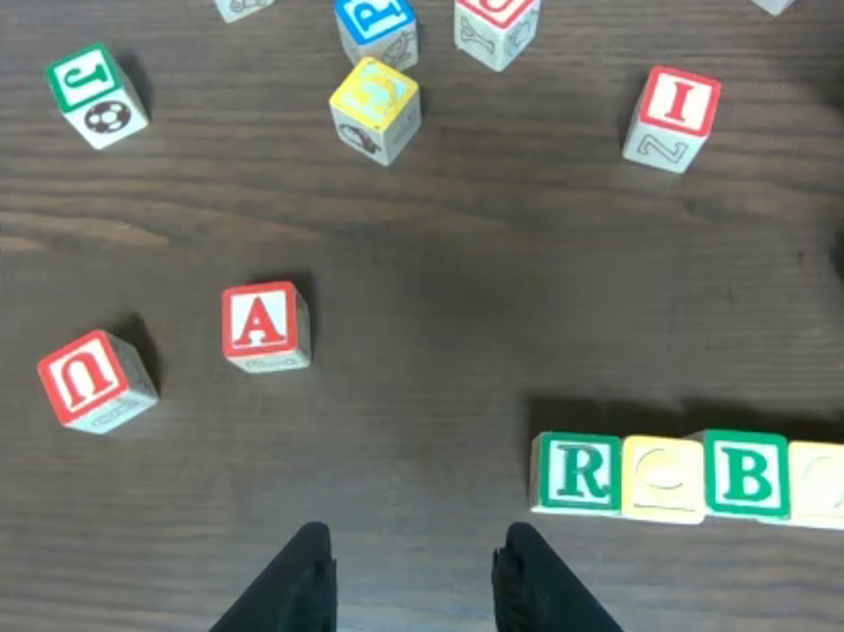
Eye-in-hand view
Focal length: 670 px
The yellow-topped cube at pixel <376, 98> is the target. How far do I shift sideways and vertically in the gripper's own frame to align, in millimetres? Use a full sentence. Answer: To center the yellow-topped cube at pixel <376, 98> on the tool axis, the gripper moves 15mm left and 34mm up.
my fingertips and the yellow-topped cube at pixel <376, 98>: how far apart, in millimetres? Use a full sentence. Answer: The gap between the jaw tips and the yellow-topped cube at pixel <376, 98> is about 239mm.
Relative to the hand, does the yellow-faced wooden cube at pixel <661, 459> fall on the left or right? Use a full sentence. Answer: Compared with the jaws, the yellow-faced wooden cube at pixel <661, 459> is off to the right.
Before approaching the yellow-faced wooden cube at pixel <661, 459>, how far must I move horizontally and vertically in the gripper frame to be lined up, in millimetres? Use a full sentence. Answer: The in-plane displacement from the gripper axis to the yellow-faced wooden cube at pixel <661, 459> amounts to 94mm right and 80mm down.
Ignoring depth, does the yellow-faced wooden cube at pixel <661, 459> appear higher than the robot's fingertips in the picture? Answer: Yes.
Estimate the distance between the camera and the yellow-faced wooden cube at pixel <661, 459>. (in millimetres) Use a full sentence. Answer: The picture puts the yellow-faced wooden cube at pixel <661, 459> at a depth of 245mm.
